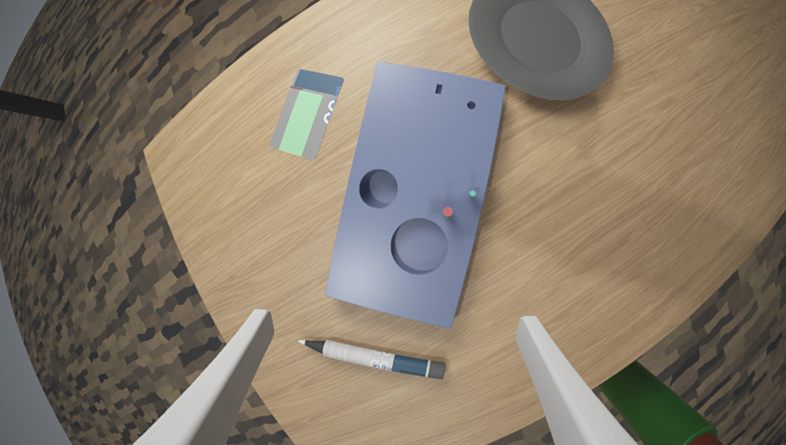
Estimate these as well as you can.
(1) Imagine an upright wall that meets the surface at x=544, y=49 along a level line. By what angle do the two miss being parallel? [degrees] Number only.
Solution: 90
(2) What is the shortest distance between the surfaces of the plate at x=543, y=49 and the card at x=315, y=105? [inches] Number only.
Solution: 5
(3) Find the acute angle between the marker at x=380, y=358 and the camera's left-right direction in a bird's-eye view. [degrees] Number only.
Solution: 8
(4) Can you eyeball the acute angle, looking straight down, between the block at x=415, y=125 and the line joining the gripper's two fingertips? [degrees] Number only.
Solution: 78
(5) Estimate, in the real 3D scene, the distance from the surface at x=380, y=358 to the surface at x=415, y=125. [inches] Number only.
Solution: 8
